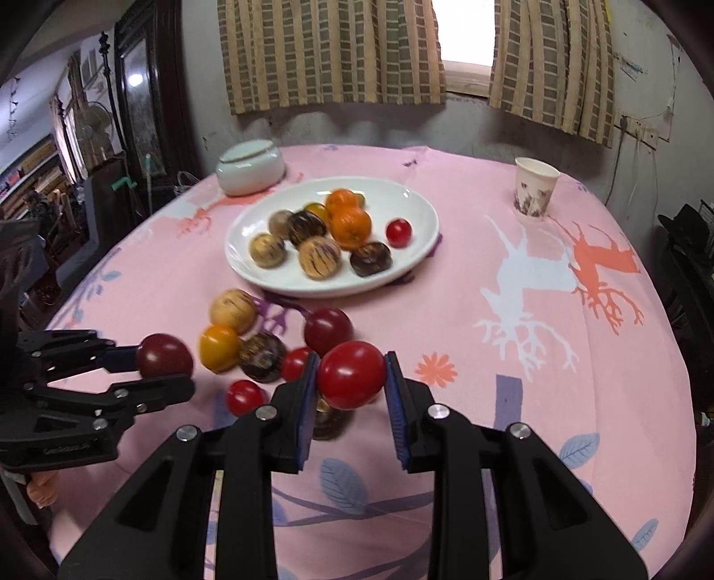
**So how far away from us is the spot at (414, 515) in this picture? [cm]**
12.8 centimetres.

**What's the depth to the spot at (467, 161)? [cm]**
49.8 centimetres.

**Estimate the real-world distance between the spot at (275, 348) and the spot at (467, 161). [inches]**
20.8 inches.

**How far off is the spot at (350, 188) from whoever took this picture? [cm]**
40.0 centimetres.

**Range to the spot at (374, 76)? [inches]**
26.2 inches.

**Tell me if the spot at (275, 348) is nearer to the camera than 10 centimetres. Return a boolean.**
False

